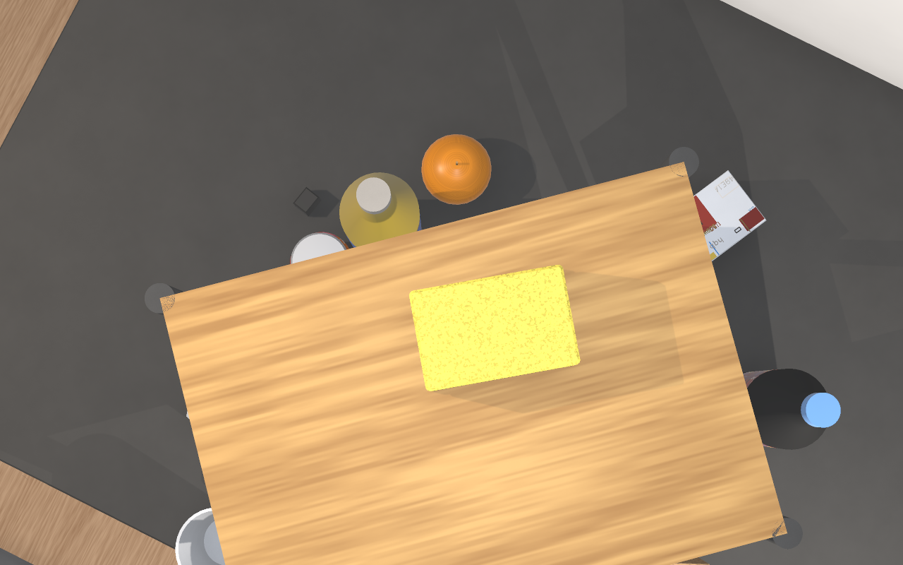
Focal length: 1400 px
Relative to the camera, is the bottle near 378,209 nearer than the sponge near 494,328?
No.
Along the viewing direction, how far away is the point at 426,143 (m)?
1.53m.
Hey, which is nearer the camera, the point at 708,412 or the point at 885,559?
The point at 708,412.
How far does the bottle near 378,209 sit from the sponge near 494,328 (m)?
0.29m.
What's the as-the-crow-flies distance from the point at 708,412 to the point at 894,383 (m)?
0.60m.
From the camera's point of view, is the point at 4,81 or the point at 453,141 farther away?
The point at 4,81.
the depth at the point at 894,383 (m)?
1.51m.
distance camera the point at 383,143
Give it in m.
1.53m.
